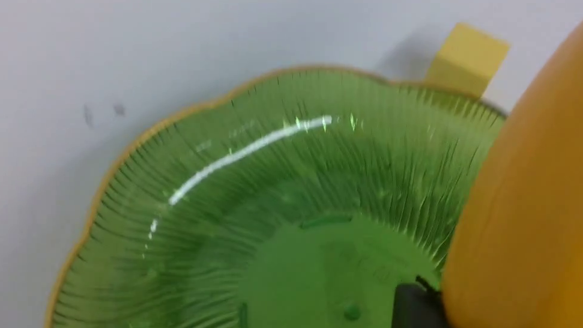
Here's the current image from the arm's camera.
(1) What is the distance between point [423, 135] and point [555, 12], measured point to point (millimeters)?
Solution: 197 mm
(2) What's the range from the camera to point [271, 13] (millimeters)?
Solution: 392 mm
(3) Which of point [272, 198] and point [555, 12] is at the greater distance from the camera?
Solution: point [555, 12]
